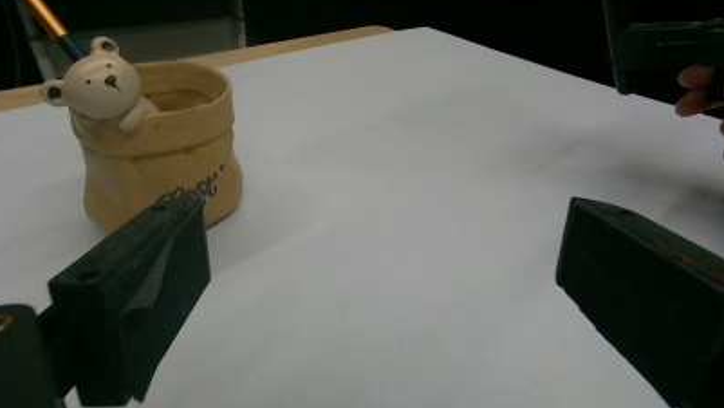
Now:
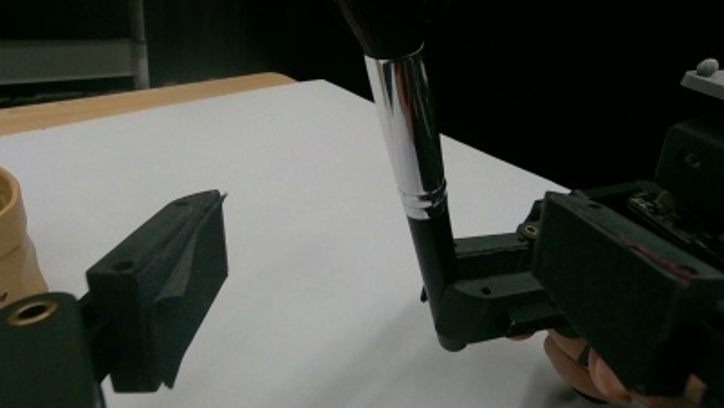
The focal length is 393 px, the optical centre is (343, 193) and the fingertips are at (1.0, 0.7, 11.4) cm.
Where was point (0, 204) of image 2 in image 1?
[210, 98]
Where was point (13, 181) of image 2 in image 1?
[226, 78]
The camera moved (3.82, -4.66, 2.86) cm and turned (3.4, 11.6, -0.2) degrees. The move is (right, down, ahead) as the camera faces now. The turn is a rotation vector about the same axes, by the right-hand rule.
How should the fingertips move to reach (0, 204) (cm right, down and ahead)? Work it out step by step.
Match in image 1: (210, 98)
Lens distortion: small
With the camera's turn undone = (210, 98) rotated by (-3.4, -11.6, 0.2) degrees = (116, 114)
Disparity in x = 116 - 0 = 116 px
Pixels from centre = 116 - 343 = -227 px
Depth = (focal length · move right - pixels from centre · move ahead) / disparity = (393 · 3.82 - (-227) · 2.86) / 116 = (1501.26 - (-649.22)) / 116 = 2150.48 / 116 = 18.5 cm
Right of the camera ≈ -16.3 cm
Down from the camera ≈ 0.5 cm
From the fingertips = (right, down, depth) - fingertips = (-16.3, 0.5, 18.5) - (1.0, 0.7, 11.4) = (-17.3, -0.2, 7.1) cm
Would the fingertips close on that exact spot? no
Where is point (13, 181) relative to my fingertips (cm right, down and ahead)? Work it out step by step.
Match in image 1: (226, 78)
Lens distortion: small
With the camera's turn undone = (226, 78) rotated by (-3.4, -11.6, 0.2) degrees = (136, 94)
Disparity in x = 136 - 13 = 123 px
Pixels from centre = 136 - 343 = -207 px
Depth = (focal length · move right - pixels from centre · move ahead) / disparity = (393 · 3.82 - (-207) · 2.86) / 123 = (1501.26 - (-592.02)) / 123 = 2093.28 / 123 = 17.0 cm
Right of the camera = (x - centre x) · depth / focal length = (13 - 343) · 17.0 / 393 = -14.3 cm
Down from the camera = (y - centre y) · depth / focal length = (181 - 193) · 17.0 / 393 = -0.5 cm
From the fingertips = (right, down, depth) - fingertips = (-14.3, -0.5, 17.0) - (1.0, 0.7, 11.4) = (-15.3, -1.2, 5.6) cm
Would the fingertips close on that exact spot? no
